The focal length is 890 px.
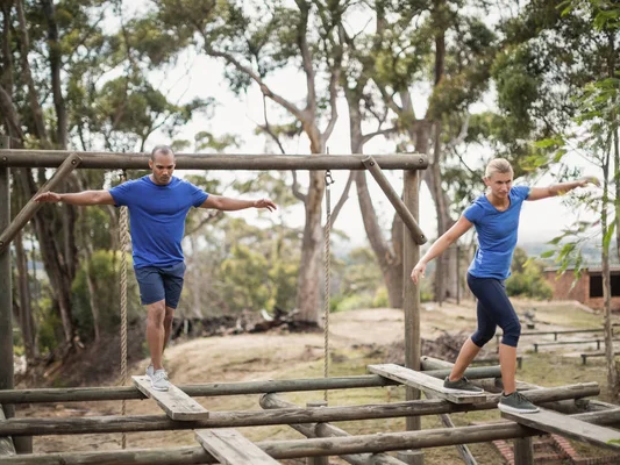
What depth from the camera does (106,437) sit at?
1247 cm

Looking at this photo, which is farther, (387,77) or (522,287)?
(522,287)

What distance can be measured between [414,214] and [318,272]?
15573 millimetres

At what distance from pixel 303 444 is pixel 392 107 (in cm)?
2031

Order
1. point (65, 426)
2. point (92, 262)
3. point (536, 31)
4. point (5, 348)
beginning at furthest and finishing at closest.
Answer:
1. point (92, 262)
2. point (536, 31)
3. point (5, 348)
4. point (65, 426)

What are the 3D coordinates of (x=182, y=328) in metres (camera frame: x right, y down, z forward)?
(-3.23, 2.42, 22.41)

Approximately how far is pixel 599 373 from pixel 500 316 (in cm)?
859

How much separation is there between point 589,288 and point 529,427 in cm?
1865

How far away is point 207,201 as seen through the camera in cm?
625

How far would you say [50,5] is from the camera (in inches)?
832

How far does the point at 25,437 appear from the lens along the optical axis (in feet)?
21.8

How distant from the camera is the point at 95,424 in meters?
5.58

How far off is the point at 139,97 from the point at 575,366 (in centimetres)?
1333

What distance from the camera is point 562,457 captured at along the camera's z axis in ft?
32.7

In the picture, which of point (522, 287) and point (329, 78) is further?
point (522, 287)

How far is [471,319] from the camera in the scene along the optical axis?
20916 mm

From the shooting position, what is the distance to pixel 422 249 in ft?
120

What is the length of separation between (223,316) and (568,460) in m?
14.1

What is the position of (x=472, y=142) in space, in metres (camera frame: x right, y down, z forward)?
(4.92, -2.72, 26.70)

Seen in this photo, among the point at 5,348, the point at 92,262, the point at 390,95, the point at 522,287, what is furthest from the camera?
the point at 522,287

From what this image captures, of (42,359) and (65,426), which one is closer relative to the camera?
(65,426)

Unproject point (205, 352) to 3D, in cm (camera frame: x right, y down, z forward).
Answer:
(-209, 240, 1768)

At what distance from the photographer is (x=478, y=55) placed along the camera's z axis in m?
21.2
